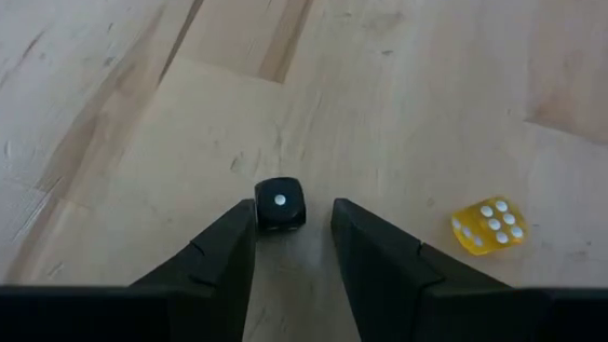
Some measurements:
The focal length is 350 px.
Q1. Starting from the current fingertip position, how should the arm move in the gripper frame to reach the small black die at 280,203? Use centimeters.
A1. Left: 0.6 centimeters; up: 0.7 centimeters; back: 0.8 centimeters.

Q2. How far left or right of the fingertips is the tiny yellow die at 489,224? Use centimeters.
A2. Right: 5.3 centimeters.

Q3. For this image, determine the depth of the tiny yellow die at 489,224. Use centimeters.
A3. 9.8 centimeters.

